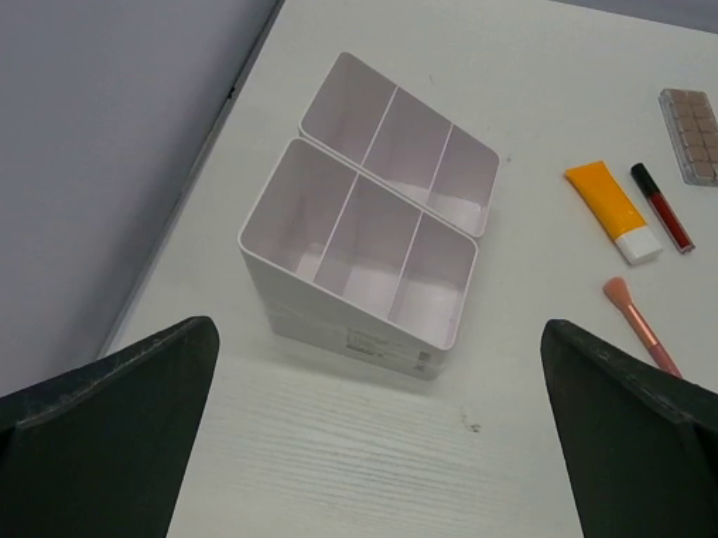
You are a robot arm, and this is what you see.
Operator: Which side of the orange tube at (611, 209) do I nudge, right or left, so it ends up closer to the middle of the image?
Robot: right
Operator: In top-left-origin pixel coordinates, is the y of the orange tube at (611, 209) minus the y of the pink brush at (639, 326) negative or positive?
Robot: negative
Operator: Starting from the centre of the picture, which direction leads toward the pink brush at (639, 326), left or right?
Robot: right
Operator: If the robot grabbed at the view's centre and missed the pink brush at (639, 326), which way should the next attempt move, left or right?
Robot: right
